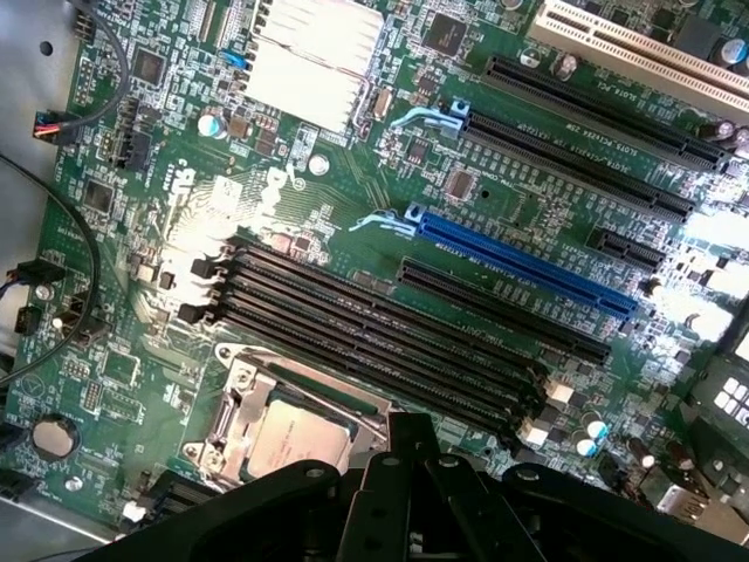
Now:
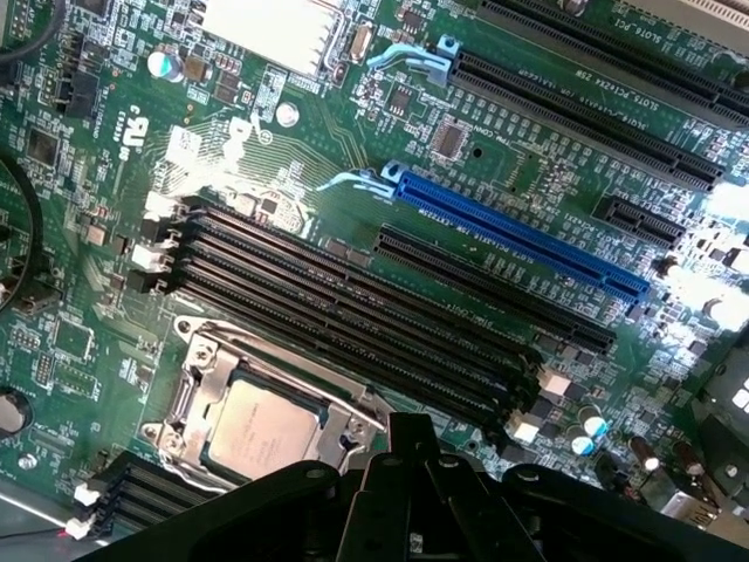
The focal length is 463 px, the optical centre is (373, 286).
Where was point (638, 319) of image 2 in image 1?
[629, 333]
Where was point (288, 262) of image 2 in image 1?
[319, 293]
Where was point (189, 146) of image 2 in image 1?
[231, 193]
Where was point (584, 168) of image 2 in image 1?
[577, 204]
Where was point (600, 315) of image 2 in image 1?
[597, 331]
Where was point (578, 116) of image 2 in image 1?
[571, 163]
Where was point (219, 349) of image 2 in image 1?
[258, 372]
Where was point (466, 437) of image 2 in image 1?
[482, 444]
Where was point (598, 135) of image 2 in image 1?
[587, 178]
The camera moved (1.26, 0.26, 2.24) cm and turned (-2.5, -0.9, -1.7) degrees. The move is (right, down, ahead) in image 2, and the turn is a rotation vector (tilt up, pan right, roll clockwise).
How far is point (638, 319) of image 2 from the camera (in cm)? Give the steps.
Match in image 1: (629, 333)
Lens distortion: small
Corrected for the turn = (629, 333) rotated by (2.5, 0.9, 1.7) degrees = (636, 321)
Parallax in x = 636 - 638 = -2 px, too small to triangulate
Depth by eye: about 16.3 cm
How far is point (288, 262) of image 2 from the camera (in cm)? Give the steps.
Match in image 1: (319, 293)
Lens distortion: small
Corrected for the turn = (319, 293) rotated by (2.5, 0.9, 1.7) degrees = (326, 271)
Parallax in x = 326 - 288 = 38 px
Pixels from centre = 326 - 373 = -47 px
Depth = (focal length * move right - pixels from centre * move ahead) / parallax = (463 * 1.26 - (-47) * 2.24) / 38 = (583.38 - (-105.28)) / 38 = 688.66 / 38 = 18.1 cm
